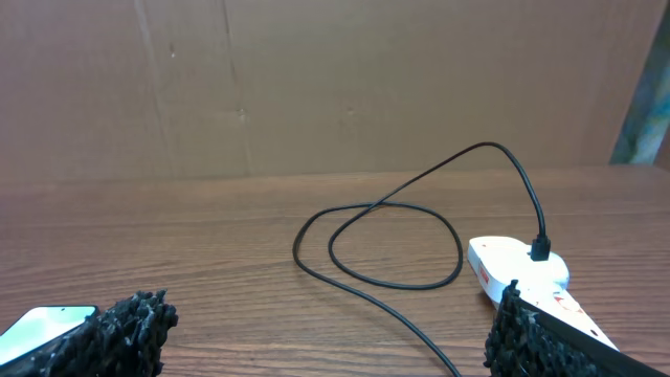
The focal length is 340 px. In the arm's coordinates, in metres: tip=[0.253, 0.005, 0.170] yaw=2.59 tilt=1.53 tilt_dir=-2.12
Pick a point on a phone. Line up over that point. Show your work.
Phone: at (47, 323)
Going straight down, the gripper lands: below the picture
Gap right in the picture ≈ -0.286 m
Gap up in the picture ≈ 0.159 m
Picture right, in the arm's axes = (cos(yaw), sin(yaw)) = (cos(2.59), sin(2.59)) = (-0.852, 0.524)
Picture up, in the arm's axes = (-sin(yaw), cos(yaw)) = (-0.524, -0.852)
Move = gap right · picture right + gap up · picture up = -0.286 · (-0.852, 0.524) + 0.159 · (-0.524, -0.852) = (0.160, -0.285) m
Target = tip + move = (0.253, 0.005) + (0.160, -0.285) = (0.413, -0.280) m
Length of the move = √(0.160² + (-0.285)²) = 0.327 m
Lined up already (within 0.02 m)? 0.327 ≥ 0.02, so no
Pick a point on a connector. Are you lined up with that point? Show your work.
Connector: at (540, 247)
Going straight down, the gripper lands: below the picture
Gap right in the picture ≈ 0.174 m
Gap up in the picture ≈ 0.170 m
Picture right, in the arm's axes = (cos(yaw), sin(yaw)) = (cos(2.59), sin(2.59)) = (-0.852, 0.524)
Picture up, in the arm's axes = (-sin(yaw), cos(yaw)) = (-0.524, -0.852)
Move = gap right · picture right + gap up · picture up = 0.174 · (-0.852, 0.524) + 0.170 · (-0.524, -0.852) = (-0.237, -0.054) m
Target = tip + move = (0.253, 0.005) + (-0.237, -0.054) = (0.016, -0.049) m
Length of the move = √((-0.237)² + (-0.054)²) = 0.243 m
Lined up (within 0.02 m)? 0.243 ≥ 0.02, so no
